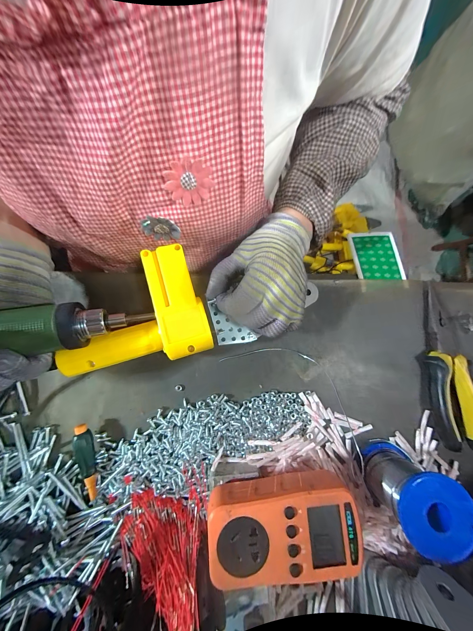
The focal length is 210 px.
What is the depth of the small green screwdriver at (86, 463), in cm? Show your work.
Edges: (80, 424), (92, 502)
Physical size parallel to the image plane ≈ 8.2 cm
Apparent size = √((92 - 80)² + (502 - 424)²) = 79 px
Depth = focal length × physical size / apparent size = 210 × 8.2 / 79 = 21.8 cm
